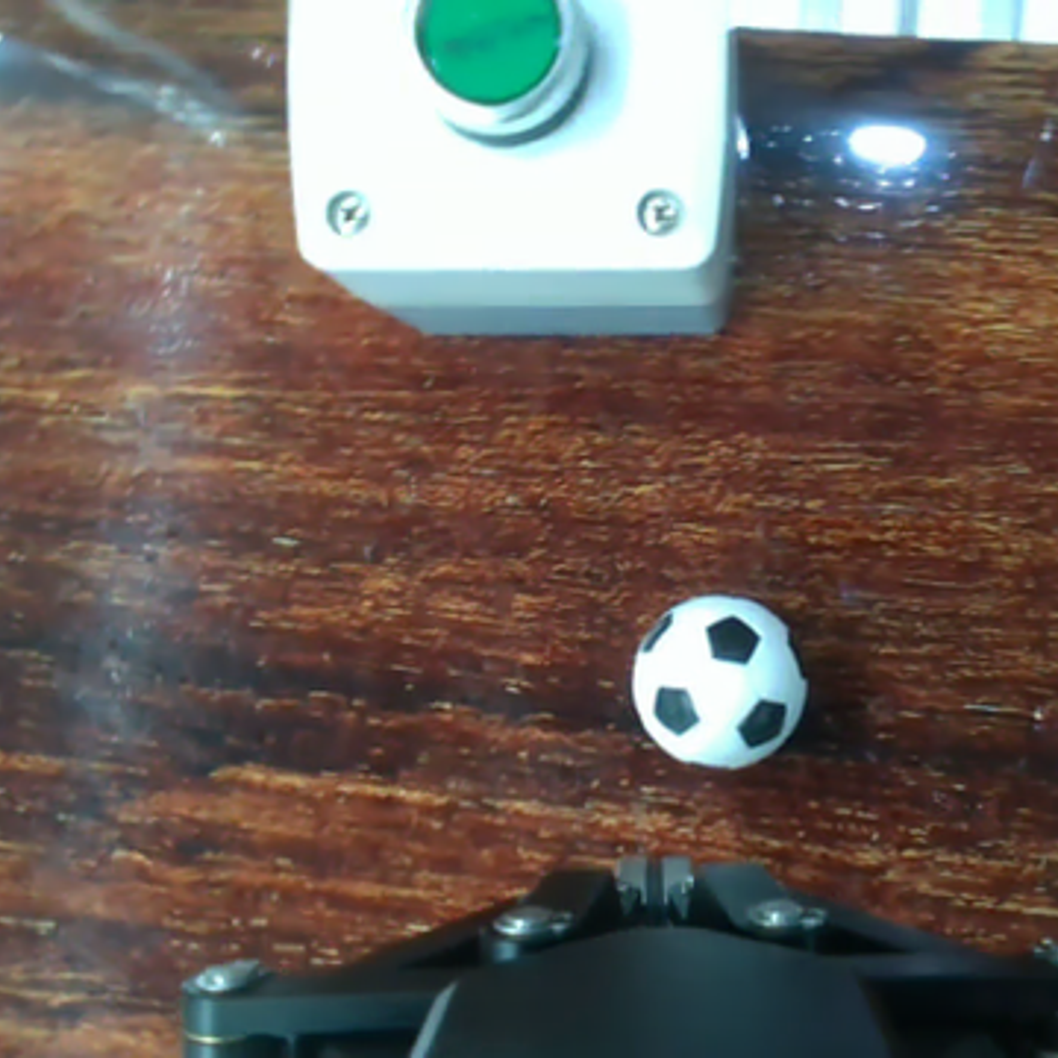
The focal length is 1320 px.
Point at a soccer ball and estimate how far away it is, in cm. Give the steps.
Position in the image: (718, 689)
Opposite edges: (689, 601), (744, 765)
Apparent size = √((744 − 689)² + (765 − 601)²) = 173 px
True size ≈ 3.4 cm
Depth = focal length × true size ÷ apparent size = 1320 × 3.4 ÷ 173 = 25.9 cm
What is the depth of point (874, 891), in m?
0.289
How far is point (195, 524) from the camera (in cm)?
30.1
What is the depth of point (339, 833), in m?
0.298
